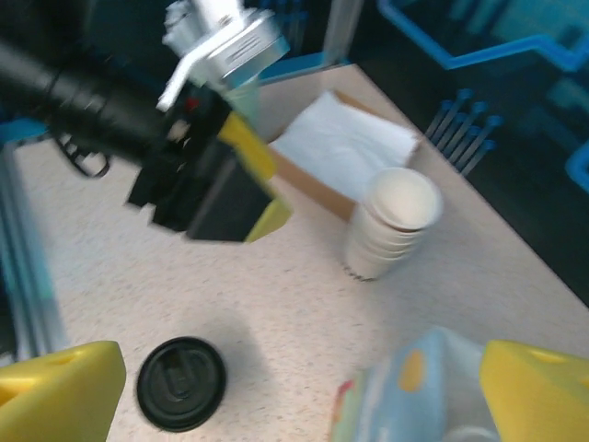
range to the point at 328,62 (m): 0.888
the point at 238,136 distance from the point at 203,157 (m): 0.094
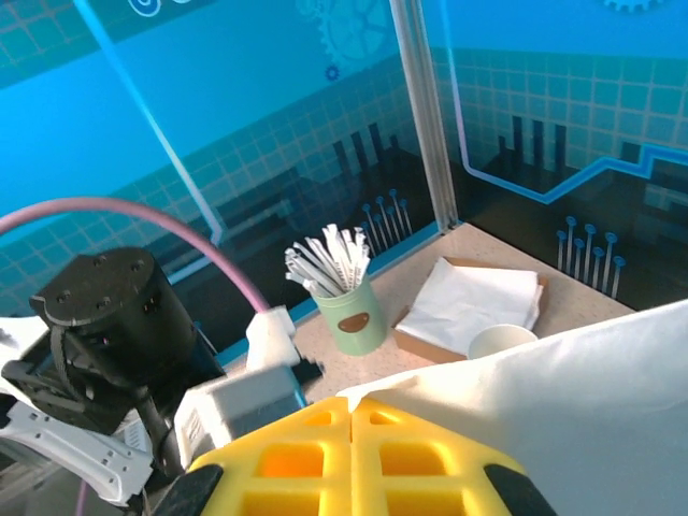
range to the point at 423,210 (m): 1.040
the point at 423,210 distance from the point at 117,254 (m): 0.875
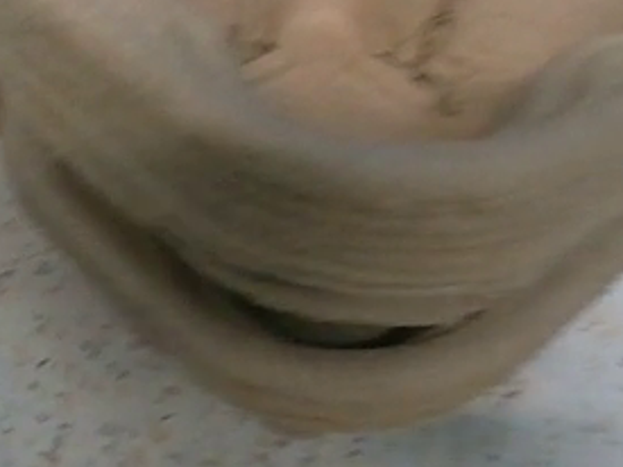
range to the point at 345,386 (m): 0.125
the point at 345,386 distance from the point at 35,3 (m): 0.067
